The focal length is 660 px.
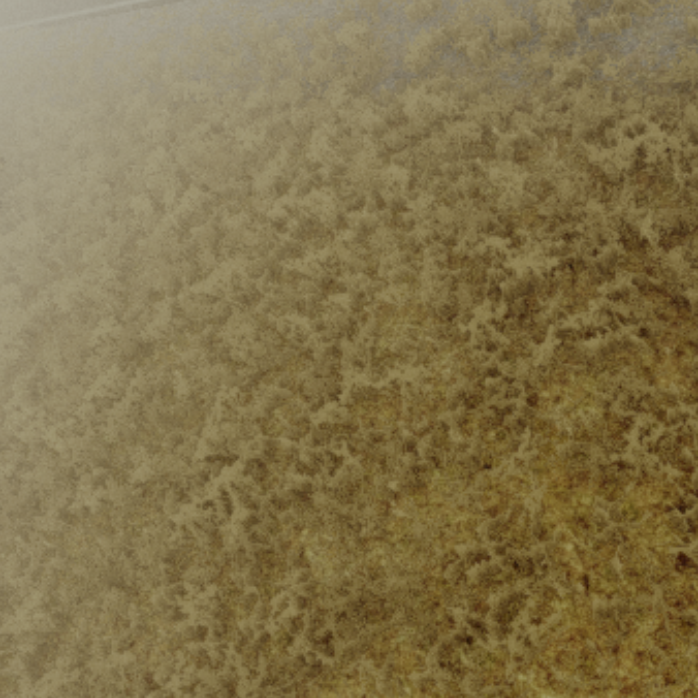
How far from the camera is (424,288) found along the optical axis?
26.9 feet

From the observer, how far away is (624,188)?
738cm

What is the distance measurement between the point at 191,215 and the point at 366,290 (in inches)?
165

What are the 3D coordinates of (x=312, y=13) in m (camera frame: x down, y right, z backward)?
(-6.77, -0.72, -12.44)

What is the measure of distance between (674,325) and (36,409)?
28.6 ft

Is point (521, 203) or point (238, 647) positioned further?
point (521, 203)

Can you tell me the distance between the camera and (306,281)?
8.92 metres

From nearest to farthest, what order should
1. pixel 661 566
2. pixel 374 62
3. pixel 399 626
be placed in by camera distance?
1. pixel 661 566
2. pixel 399 626
3. pixel 374 62

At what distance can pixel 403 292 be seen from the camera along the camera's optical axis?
8.30 metres

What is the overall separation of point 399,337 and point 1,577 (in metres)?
6.22

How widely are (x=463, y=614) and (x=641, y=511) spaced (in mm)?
1813

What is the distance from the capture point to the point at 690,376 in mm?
6734

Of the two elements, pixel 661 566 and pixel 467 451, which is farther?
pixel 467 451

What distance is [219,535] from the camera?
26.4ft

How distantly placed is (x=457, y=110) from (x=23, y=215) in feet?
32.0

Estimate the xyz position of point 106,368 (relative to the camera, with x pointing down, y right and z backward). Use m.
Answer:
(0.27, -3.68, -9.71)

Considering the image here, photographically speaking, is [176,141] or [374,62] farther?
[176,141]

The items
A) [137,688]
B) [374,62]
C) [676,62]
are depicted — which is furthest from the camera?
[374,62]

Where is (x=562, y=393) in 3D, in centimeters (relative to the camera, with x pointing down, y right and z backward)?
(38, 212, -728)

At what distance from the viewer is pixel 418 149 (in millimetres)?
9401

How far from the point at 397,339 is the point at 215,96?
728 cm

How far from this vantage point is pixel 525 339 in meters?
7.24

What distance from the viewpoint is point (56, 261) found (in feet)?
38.8
